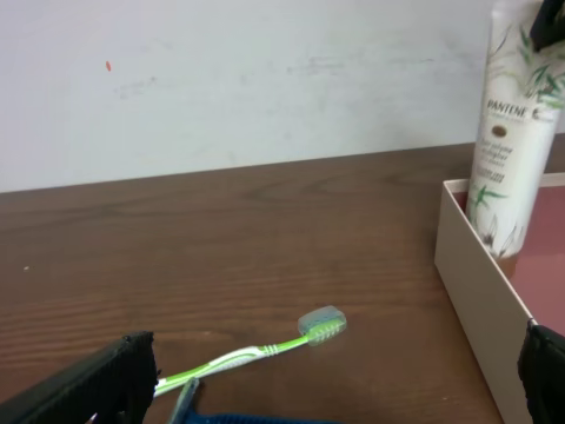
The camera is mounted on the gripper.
Question: Would it be wrong to deny that the toothbrush near (323, 323) is to the left of the Pantene tube near (530, 75), from the camera's perspective?
Answer: yes

Question: Turn this picture upside down. Is the toothbrush near (323, 323) then on the left or right of the Pantene tube near (530, 75)?
Answer: right

Question: If the photo were flipped upside down, which of the toothbrush near (323, 323) or the Pantene tube near (530, 75) would end up nearer the top edge?
Answer: the toothbrush

